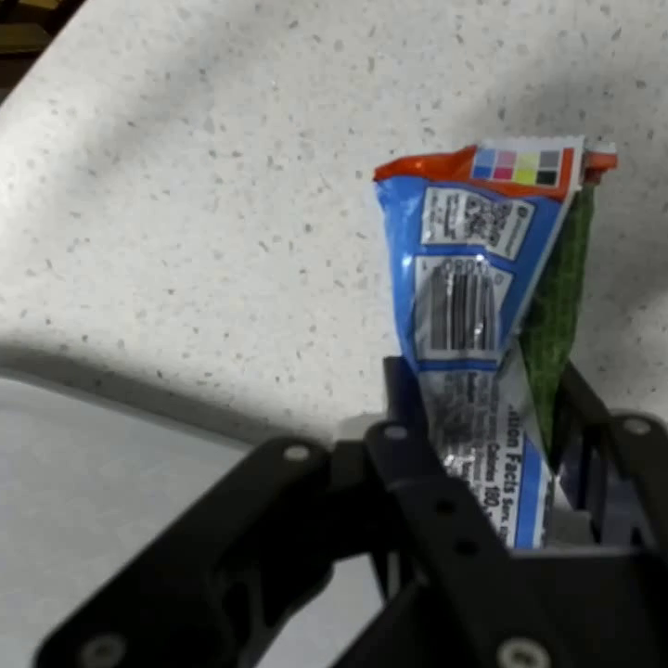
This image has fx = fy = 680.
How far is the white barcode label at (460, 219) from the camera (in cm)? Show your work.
Physical size ≈ 2.2 cm
Edges: (422, 213), (526, 231)
Size in the image = sqrt((526 - 422)^2 + (231 - 213)^2) = 106 px
Distance from the camera = focal length * physical size / size in the image = 680 * 2.2 / 106 = 14.1 cm
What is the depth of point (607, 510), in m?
0.117
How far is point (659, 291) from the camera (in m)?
0.218
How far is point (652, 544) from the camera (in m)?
0.090
